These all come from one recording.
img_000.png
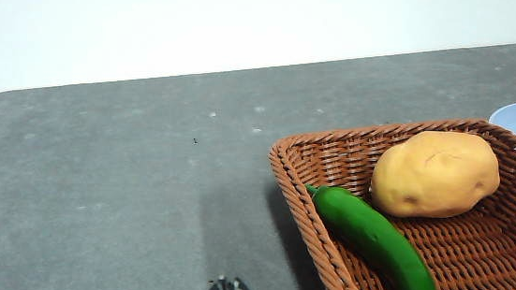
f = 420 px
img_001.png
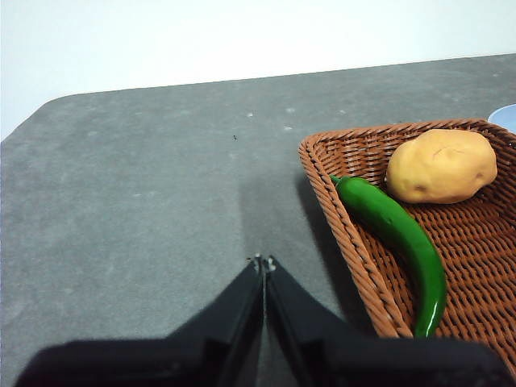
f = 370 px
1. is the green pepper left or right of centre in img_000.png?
right
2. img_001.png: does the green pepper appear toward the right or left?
right
